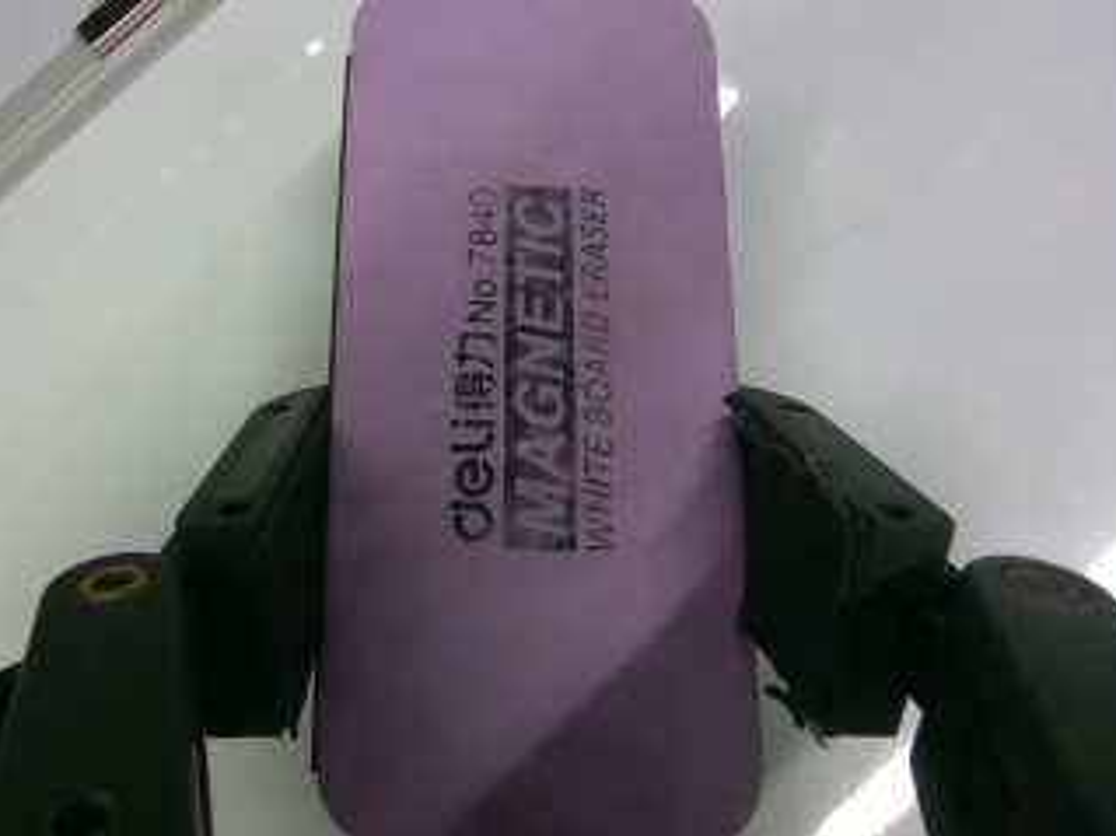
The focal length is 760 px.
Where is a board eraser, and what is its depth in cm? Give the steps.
Position in the image: (540, 704)
Endpoints: (334, 419), (725, 419)
Size in pixels = 725 − 334 = 391 px
Real size ≈ 4.2 cm
Distance = focal length × real size / size in pixels = 760 × 4.2 / 391 = 8.2 cm
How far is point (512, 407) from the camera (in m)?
0.081
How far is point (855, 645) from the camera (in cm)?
6.6
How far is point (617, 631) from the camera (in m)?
0.077
